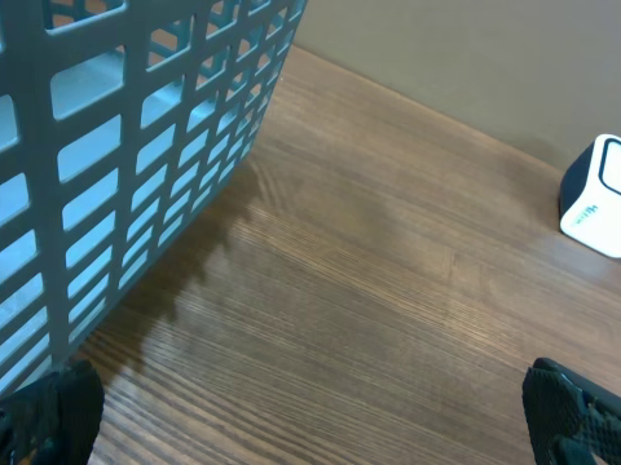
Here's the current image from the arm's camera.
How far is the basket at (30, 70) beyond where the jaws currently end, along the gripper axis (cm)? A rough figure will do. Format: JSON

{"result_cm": 2}

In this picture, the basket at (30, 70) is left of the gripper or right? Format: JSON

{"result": "left"}

